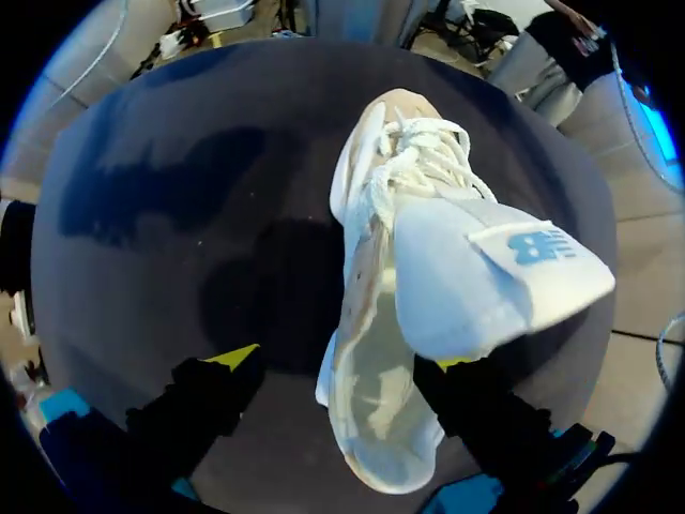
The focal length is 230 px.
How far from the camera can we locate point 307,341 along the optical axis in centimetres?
18.6

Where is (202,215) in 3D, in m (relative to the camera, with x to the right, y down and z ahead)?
(-0.128, -0.044, 0.181)

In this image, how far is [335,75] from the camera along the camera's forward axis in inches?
7.54

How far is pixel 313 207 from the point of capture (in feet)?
0.62

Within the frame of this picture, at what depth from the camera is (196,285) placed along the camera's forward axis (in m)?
0.18

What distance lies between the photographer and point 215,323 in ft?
0.59

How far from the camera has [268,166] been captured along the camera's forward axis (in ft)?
0.61

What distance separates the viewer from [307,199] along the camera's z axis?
0.616ft

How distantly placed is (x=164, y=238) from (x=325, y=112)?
0.674ft

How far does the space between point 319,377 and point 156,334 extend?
0.591 feet

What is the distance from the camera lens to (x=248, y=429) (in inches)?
7.08

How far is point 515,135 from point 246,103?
350 millimetres

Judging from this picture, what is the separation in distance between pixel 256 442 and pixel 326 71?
0.43 meters

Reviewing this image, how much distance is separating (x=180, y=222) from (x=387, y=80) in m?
0.27

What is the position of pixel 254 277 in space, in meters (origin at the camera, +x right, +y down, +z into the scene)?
(-0.073, 0.013, 0.184)

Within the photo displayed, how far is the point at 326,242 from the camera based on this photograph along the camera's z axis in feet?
0.62

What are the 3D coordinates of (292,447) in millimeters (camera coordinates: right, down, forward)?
(-52, 202, 183)
